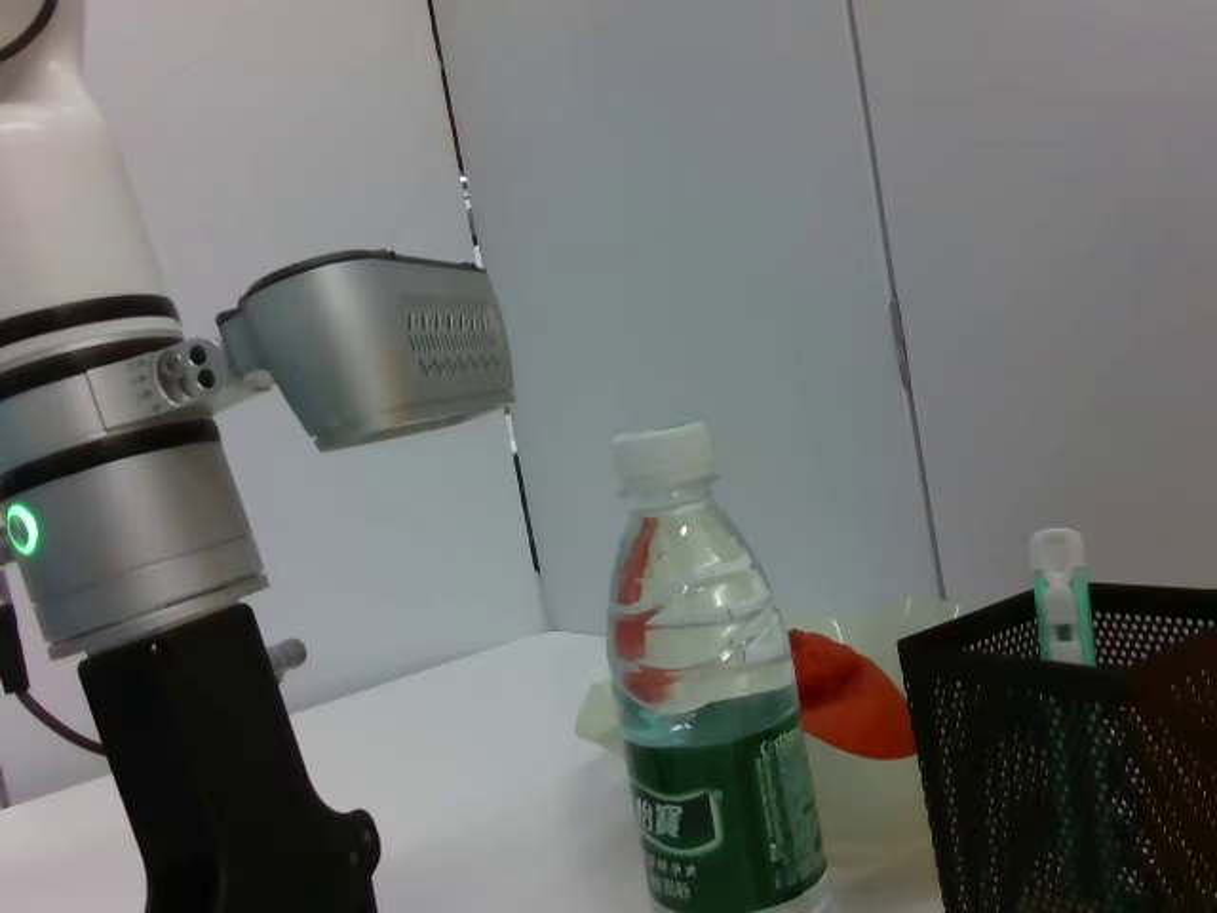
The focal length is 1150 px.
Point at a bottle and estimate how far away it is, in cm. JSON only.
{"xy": [714, 723], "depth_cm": 35.0}
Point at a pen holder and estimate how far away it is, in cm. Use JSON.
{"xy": [1065, 763], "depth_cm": 28.5}
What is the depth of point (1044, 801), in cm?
29.2
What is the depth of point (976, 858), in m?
0.32
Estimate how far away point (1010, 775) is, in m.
0.30
